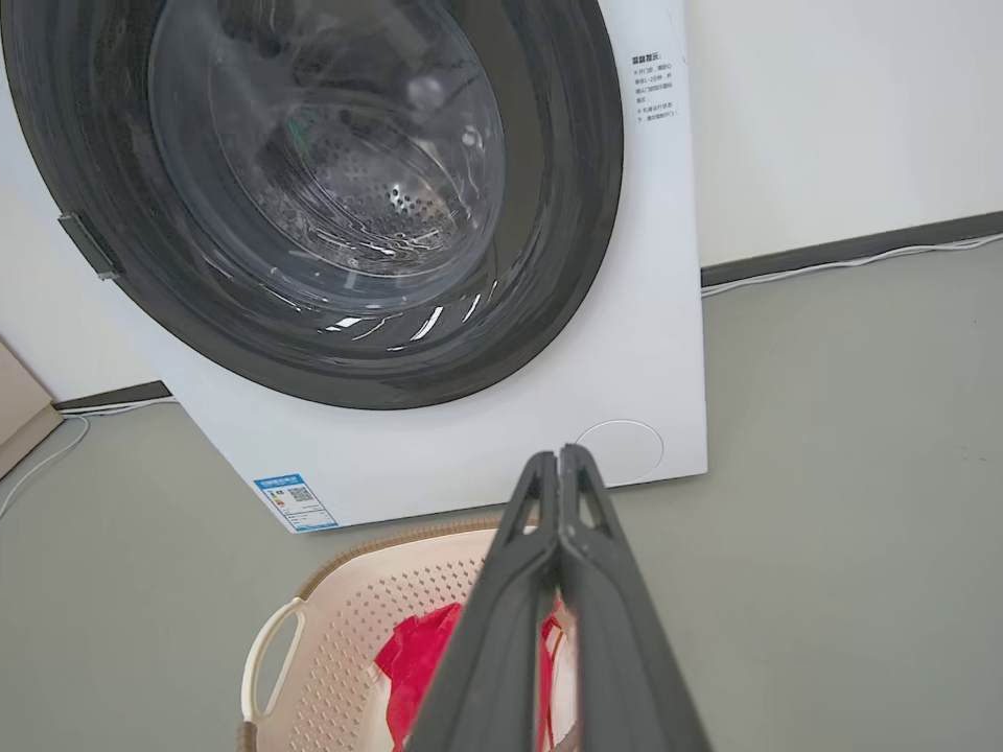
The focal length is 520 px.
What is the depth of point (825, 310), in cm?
87.2
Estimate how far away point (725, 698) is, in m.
0.461
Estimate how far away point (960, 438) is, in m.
0.617
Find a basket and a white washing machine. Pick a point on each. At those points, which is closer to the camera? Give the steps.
Basket: pixel (400, 576), depth ≈ 54.7 cm
White washing machine: pixel (368, 181), depth ≈ 47.9 cm
Comparison: 47.9 < 54.7
Closer to the camera: white washing machine
